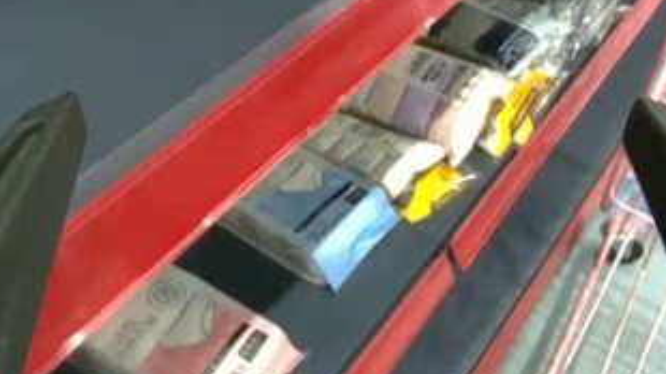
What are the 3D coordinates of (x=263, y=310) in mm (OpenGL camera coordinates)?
(-73, -126, -729)

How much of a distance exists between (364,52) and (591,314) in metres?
1.070

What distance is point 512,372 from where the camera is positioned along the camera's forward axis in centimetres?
123.3

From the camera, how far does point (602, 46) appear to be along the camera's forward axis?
1.049 metres

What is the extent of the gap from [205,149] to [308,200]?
1.582 feet

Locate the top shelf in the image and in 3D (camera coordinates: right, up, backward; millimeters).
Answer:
(114, 31), at (-104, 74, -327)

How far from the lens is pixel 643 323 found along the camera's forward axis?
131.6 centimetres

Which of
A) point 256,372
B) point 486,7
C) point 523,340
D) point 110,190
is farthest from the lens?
point 523,340

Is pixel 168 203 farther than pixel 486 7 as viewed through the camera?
No

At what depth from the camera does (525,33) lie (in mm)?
891

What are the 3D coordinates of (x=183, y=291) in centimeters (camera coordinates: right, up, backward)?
(-14.6, -10.1, -69.0)

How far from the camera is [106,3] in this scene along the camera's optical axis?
0.345 m

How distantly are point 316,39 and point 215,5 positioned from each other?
0.055m

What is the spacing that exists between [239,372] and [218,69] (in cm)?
40.2

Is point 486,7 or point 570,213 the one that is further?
point 570,213

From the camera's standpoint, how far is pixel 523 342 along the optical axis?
127.2 centimetres

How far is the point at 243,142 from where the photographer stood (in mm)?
306

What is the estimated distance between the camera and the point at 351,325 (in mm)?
722
